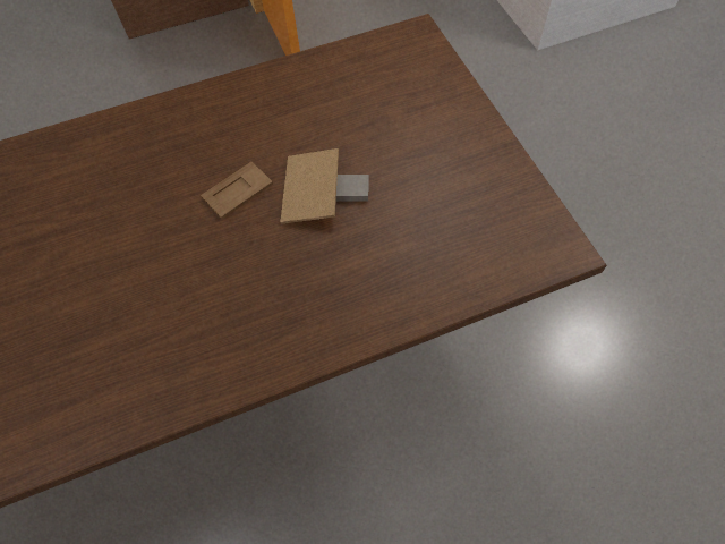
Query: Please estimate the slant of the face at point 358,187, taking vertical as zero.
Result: Around 90°.
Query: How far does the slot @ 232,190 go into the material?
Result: Around 0.5 cm.
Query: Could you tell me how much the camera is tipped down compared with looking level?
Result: Around 61°.
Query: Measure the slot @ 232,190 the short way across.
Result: Around 3.5 cm.
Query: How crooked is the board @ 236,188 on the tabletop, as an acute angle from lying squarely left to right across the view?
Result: Around 42°.
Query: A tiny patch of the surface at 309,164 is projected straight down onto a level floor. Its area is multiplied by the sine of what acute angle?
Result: Around 77°.
